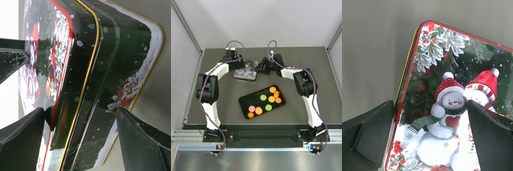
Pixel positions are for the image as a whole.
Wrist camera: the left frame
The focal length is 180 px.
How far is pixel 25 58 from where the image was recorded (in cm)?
19.0

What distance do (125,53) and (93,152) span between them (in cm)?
10.0

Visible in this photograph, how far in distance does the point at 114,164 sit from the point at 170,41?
0.421ft

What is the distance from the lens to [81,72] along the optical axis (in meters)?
0.100

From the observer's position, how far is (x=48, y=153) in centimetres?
13.5

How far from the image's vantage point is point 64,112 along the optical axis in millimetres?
115

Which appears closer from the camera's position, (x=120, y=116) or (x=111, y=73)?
(x=111, y=73)

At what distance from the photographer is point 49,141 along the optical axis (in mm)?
131

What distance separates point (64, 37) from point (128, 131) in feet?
0.224

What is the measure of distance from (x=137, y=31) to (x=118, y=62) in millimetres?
21

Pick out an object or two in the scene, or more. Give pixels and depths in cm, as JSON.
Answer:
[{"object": "tin", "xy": [89, 67], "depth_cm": 10.0}]

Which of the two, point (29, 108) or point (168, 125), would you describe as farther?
point (29, 108)

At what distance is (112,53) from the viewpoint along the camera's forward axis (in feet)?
0.331

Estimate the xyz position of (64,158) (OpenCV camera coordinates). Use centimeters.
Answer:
(-1.7, 5.9, 14.5)

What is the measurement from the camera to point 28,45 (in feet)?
0.654

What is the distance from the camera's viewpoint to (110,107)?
0.131m

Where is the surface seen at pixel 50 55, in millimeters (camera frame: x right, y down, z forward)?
(-24, -21, 124)

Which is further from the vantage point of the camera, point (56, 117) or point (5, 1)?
point (5, 1)
